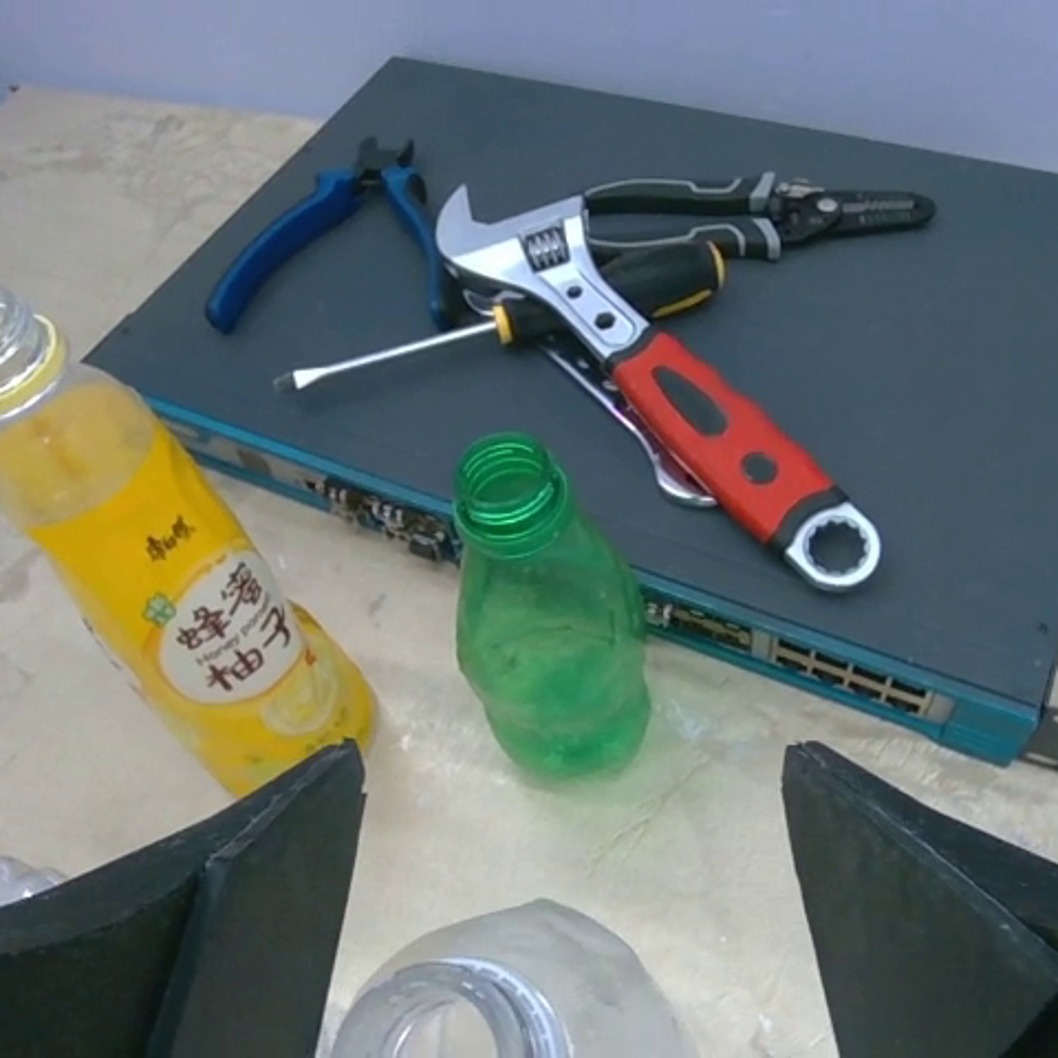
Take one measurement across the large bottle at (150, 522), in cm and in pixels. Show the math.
Physical span ≈ 4.4 cm
Opposite edges: (69, 587), (205, 479)
Apparent span = sqrt((205 - 69)^2 + (587 - 479)^2) = 174 px
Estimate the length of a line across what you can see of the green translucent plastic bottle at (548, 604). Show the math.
Physical span ≈ 5.3 cm
Opposite edges: (458, 610), (641, 599)
Apparent span = sqrt((641 - 458)^2 + (610 - 599)^2) = 183 px
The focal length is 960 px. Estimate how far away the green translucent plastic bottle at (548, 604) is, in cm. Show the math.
Distance from the camera = focal length * physical span / apparent span = 960 * 5.3 / 183 = 27.8 cm
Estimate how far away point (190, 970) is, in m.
0.08
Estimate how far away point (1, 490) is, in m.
0.23
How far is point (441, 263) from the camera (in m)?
0.44
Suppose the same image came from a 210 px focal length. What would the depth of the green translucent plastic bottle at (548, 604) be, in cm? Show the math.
Distance from the camera = focal length * physical span / apparent span = 210 * 5.3 / 183 = 6.1 cm
